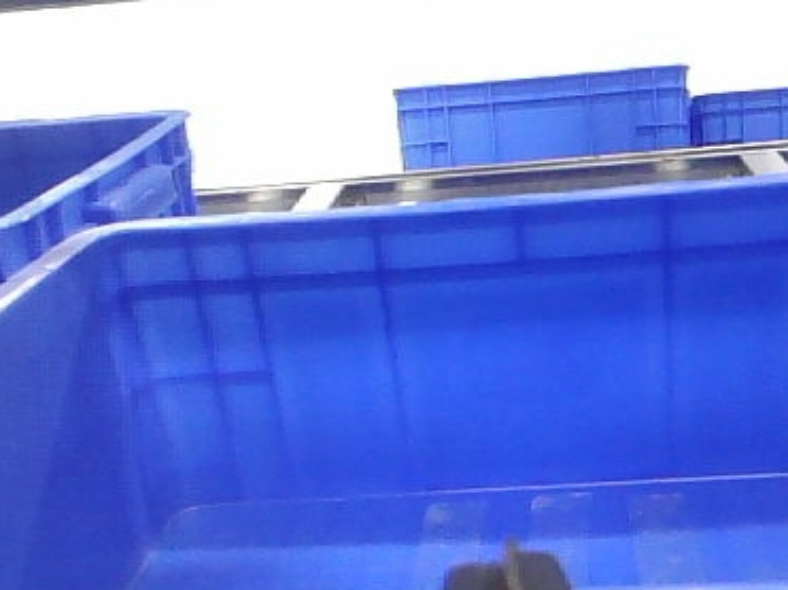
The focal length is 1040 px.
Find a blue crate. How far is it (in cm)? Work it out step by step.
Pixel: (597, 111)
Edges: (401, 130), (686, 105)
Size in pixels = √((686 − 401)² + (130 − 105)²) = 286 px
True size ≈ 42.2 cm
Depth = focal length × true size / size in pixels = 1040 × 42.2 / 286 = 153.5 cm
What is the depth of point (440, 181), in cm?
118.9
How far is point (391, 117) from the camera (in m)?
1.595
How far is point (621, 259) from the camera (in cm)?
50.5
